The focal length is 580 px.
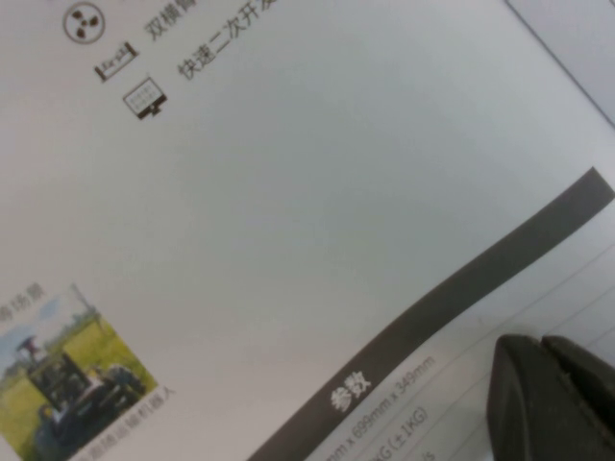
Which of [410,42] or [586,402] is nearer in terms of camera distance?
[586,402]

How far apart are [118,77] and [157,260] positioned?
0.04m

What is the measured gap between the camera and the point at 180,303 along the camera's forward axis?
0.13 meters

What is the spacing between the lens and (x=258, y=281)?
0.13 meters

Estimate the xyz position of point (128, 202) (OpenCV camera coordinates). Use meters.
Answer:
(-0.039, -0.008, 0.129)

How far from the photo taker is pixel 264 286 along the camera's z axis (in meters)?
0.13

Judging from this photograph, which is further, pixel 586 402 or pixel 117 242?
pixel 117 242

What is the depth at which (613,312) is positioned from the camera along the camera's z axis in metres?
0.13

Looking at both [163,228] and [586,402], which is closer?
[586,402]

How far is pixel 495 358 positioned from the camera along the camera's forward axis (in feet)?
0.37

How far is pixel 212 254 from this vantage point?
0.422 ft

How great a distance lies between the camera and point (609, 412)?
85mm

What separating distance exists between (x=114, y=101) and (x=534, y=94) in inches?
3.80

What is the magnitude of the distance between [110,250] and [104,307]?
1.3 cm

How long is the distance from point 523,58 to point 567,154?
2.5 cm

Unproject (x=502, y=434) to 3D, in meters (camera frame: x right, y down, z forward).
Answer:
(0.035, 0.035, 0.104)

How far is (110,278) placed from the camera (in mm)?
130

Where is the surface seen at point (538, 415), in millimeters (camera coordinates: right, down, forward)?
(33, 25, 82)

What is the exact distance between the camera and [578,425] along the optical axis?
8.0cm

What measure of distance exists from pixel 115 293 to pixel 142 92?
4.6 cm

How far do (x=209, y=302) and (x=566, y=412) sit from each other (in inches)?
2.95
